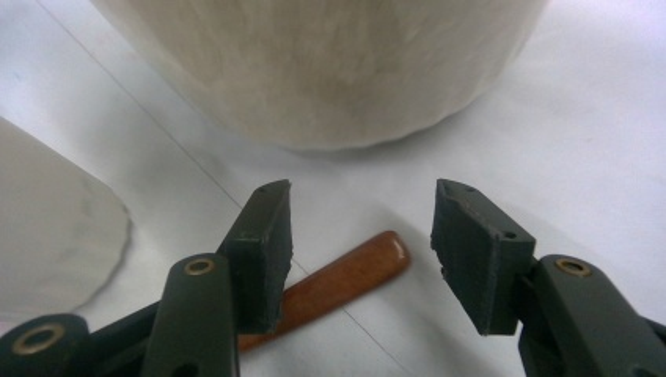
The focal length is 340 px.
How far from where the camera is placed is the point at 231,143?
163 mm

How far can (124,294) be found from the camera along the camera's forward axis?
0.448 feet

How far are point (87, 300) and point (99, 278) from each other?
15mm

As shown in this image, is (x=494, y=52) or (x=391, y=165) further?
(x=391, y=165)

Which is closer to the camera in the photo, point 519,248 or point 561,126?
point 519,248

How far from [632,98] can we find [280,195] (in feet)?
0.488

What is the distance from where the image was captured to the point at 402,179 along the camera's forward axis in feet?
0.455

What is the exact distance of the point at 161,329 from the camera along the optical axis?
5.3 cm

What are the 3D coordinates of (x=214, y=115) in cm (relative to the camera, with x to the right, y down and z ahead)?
(-4.4, -2.7, 12.7)

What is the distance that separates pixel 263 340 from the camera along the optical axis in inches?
4.68

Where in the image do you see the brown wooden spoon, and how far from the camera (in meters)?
(330, 286), 0.119 meters

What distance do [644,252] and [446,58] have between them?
9.3 centimetres

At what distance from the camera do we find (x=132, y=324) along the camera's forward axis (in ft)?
0.202

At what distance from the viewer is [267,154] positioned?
156 millimetres

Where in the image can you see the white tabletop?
[597,148]

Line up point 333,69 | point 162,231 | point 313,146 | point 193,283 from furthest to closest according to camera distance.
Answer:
point 162,231 > point 313,146 > point 333,69 > point 193,283

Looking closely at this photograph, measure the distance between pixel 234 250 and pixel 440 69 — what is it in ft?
0.242

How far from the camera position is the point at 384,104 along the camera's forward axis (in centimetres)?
10.4

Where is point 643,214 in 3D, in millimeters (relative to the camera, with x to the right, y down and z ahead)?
(107, 9, 117)
